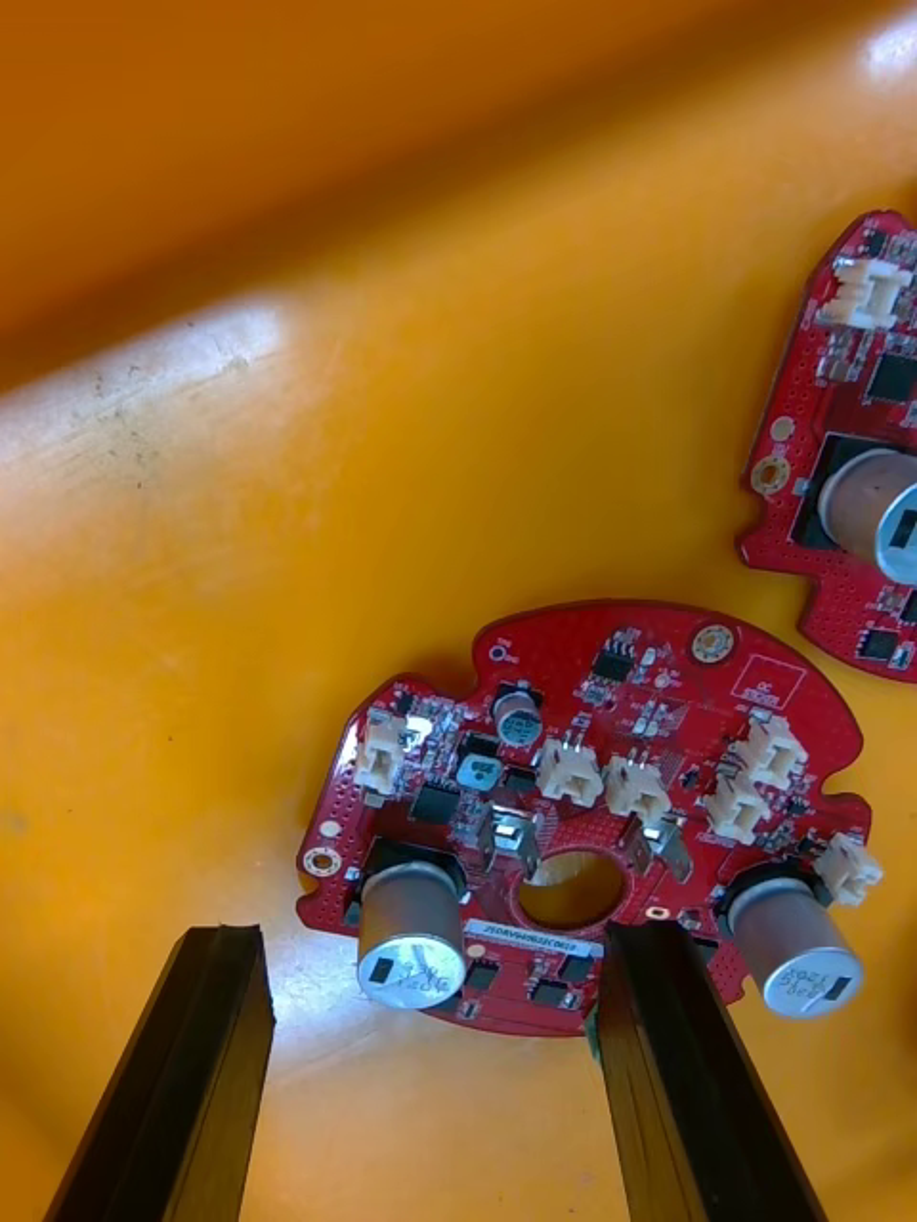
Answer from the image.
How wide must the gripper open to fit around the silver cylindrical component at x=409, y=930 in cm?
Answer:
1.5cm
Give me the depth of the narrow white label at x=507, y=936. Use cm.
Answer:
13.0cm
For this image, determine the depth of the silver cylindrical component at x=409, y=930. Use cm.
Answer:
10.9cm
Can you measure the circuit board at x=667, y=718 to the narrow white label at x=507, y=936 in cm?
Answer:
4.9cm
